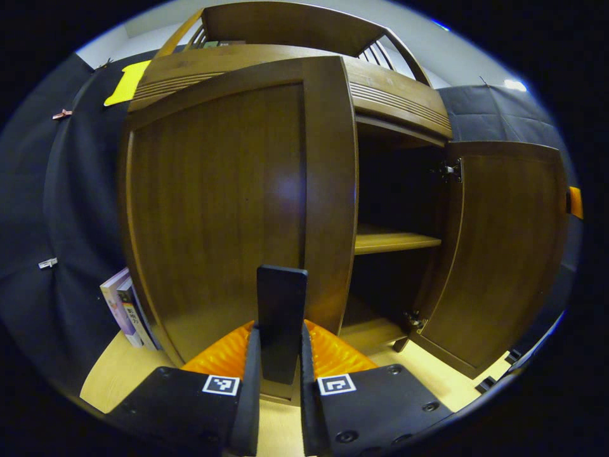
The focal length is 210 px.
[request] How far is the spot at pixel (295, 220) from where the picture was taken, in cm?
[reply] ~15.0 cm
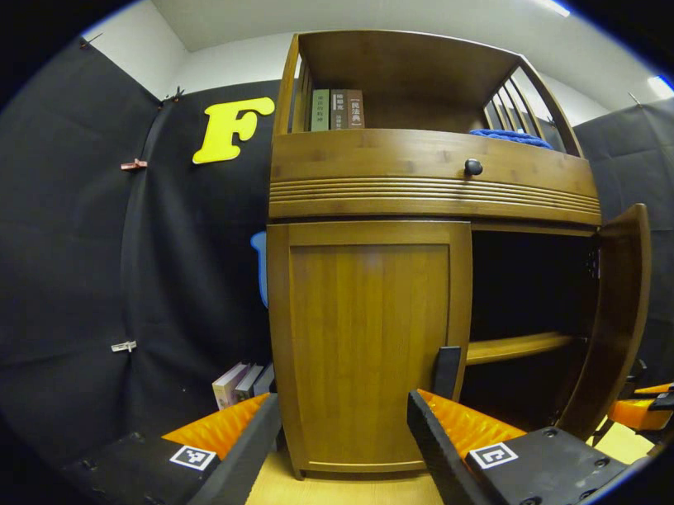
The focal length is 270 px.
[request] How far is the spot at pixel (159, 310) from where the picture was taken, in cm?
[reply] ~75.2 cm
